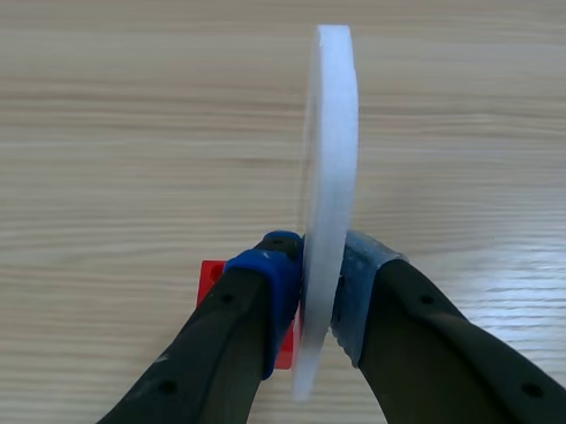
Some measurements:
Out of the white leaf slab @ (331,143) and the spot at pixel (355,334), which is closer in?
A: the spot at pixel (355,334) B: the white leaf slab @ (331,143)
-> B
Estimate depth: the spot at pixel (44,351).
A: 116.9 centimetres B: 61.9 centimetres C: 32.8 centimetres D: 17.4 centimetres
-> D
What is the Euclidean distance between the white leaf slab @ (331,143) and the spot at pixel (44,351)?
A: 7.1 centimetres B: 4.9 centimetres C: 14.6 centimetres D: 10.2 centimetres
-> C
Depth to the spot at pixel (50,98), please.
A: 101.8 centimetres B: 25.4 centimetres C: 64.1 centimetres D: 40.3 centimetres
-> B
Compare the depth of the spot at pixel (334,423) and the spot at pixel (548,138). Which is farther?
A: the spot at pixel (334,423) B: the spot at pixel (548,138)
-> B
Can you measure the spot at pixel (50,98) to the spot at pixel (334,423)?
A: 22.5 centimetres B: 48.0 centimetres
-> A
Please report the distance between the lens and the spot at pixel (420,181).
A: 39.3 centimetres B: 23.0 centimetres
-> B
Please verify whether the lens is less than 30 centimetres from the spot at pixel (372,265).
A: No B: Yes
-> B
